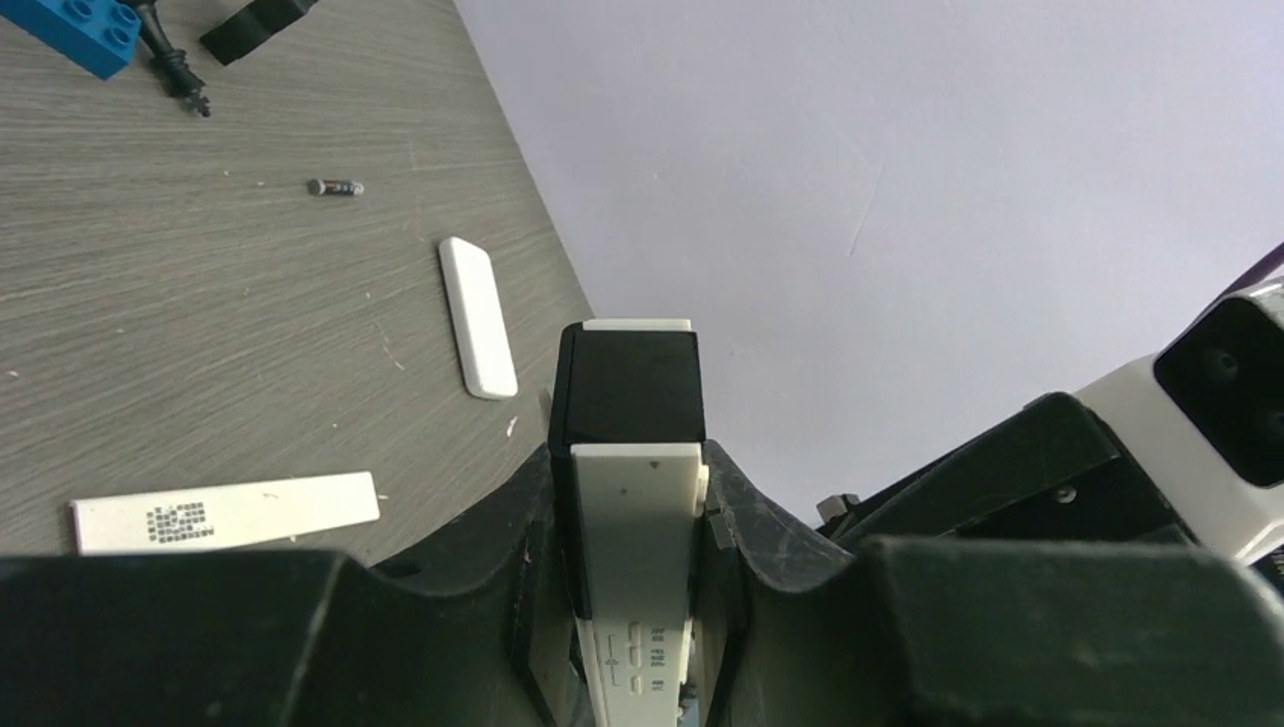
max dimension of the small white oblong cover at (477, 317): 13.8 centimeters
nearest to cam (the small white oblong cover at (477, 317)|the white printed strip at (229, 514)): the white printed strip
